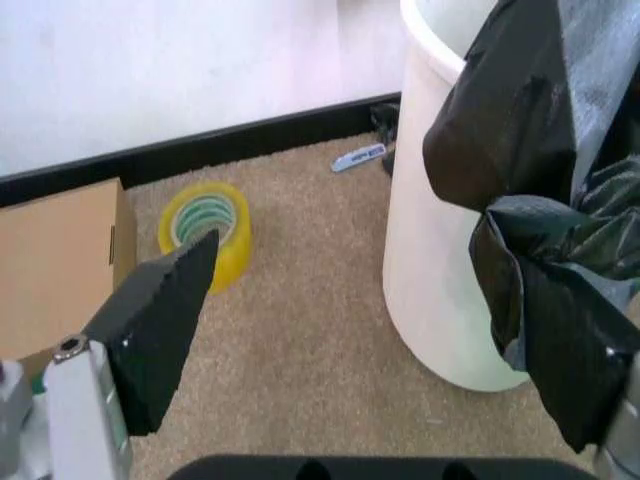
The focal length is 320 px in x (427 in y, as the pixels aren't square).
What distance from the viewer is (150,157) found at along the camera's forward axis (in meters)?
0.51

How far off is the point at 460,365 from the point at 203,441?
276 mm

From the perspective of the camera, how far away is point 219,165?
1.828 ft

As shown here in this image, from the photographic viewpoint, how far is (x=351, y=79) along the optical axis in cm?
55.3

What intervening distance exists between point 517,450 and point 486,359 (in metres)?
0.09

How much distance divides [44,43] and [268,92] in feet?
0.93

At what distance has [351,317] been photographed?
41.4cm

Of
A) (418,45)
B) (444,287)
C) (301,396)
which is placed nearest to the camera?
(418,45)

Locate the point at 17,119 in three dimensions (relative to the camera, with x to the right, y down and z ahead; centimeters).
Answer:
(-40.0, -12.1, 42.2)

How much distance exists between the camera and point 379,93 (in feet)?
1.92

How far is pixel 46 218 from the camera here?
39.8 centimetres

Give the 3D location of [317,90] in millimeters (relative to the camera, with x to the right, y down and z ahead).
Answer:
(-4, -190, 544)

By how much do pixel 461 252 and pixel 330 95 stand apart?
365mm

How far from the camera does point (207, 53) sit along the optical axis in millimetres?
452

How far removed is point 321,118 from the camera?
56.8 centimetres

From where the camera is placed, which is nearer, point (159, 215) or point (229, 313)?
point (229, 313)

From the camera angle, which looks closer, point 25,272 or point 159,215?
point 25,272
